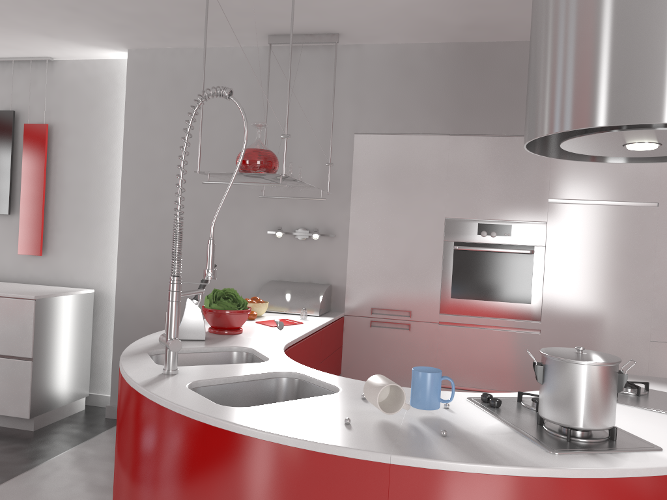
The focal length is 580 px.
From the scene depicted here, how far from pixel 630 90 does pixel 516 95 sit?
2206mm

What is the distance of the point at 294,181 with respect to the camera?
2.92 m

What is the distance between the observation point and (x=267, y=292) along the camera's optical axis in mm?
3567

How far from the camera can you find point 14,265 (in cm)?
450

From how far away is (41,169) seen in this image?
172 inches

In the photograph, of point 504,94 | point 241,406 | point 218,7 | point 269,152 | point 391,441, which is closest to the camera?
point 391,441

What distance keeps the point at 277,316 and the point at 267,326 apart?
39 centimetres

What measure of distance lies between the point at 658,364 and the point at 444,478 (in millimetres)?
2656

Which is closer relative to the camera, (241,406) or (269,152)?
(241,406)

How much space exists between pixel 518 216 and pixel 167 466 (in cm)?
261

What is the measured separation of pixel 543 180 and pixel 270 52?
185 centimetres

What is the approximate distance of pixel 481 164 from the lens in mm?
3527

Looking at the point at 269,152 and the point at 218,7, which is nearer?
the point at 269,152

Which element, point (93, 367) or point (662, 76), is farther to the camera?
point (93, 367)

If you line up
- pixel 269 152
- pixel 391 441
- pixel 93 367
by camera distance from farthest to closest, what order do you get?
pixel 93 367 → pixel 269 152 → pixel 391 441

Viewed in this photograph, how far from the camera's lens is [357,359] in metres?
3.70

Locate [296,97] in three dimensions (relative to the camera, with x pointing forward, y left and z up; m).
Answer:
(3.59, 0.23, 0.94)

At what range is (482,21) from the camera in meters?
3.22

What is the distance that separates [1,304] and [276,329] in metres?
2.04

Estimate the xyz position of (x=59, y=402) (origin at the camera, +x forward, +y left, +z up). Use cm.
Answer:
(396, 188, -105)

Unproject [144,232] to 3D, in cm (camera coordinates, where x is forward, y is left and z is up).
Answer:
(402, 131, 12)

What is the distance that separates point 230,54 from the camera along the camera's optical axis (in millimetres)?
3882

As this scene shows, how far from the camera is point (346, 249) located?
12.2ft
